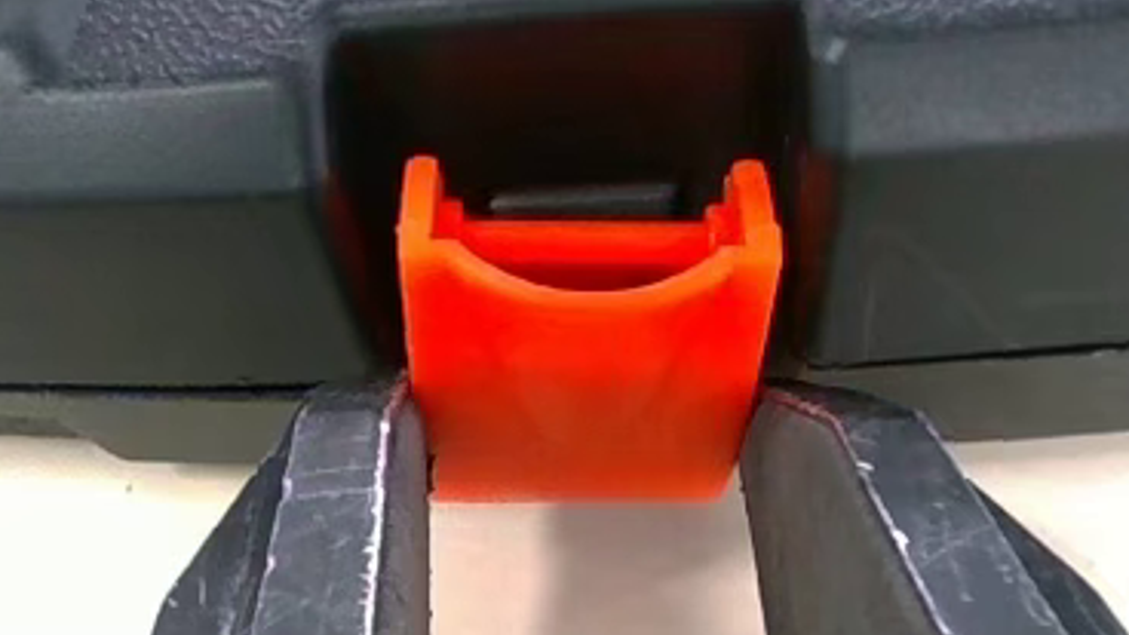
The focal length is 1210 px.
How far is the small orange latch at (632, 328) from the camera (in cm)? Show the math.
Physical size ≈ 2.9 cm
Edges: (406, 328), (768, 328)
Size in the image = 768 − 406 = 362 px
Depth = focal length × physical size / size in the image = 1210 × 2.9 / 362 = 9.7 cm
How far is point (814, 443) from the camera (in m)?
0.090
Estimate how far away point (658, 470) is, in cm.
10.9
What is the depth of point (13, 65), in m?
0.095
